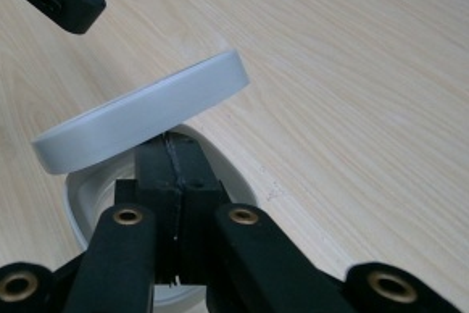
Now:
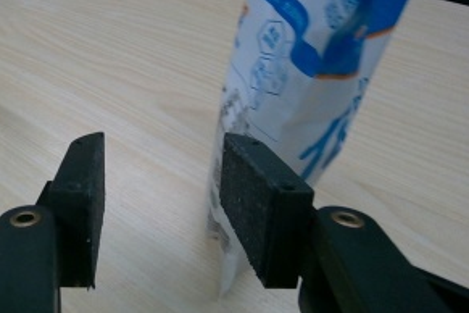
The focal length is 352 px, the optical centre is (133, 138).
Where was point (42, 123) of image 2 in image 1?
hidden
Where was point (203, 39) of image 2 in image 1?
out of view
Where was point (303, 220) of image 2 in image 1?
on the gripper
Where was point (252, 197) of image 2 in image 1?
on the gripper
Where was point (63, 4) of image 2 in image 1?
[324, 79]
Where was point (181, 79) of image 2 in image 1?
out of view
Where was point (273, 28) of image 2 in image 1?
out of view
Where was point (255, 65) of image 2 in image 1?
out of view
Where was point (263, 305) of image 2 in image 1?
out of view
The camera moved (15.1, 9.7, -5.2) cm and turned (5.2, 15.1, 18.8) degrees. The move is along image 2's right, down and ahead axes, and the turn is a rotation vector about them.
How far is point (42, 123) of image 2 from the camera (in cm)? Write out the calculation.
In image 1: hidden, so can't triangulate
Depth by eye ≈ 29.1 cm
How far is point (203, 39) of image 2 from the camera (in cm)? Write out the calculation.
In image 1: out of view, so can't triangulate
Depth by eye ≈ 36.9 cm
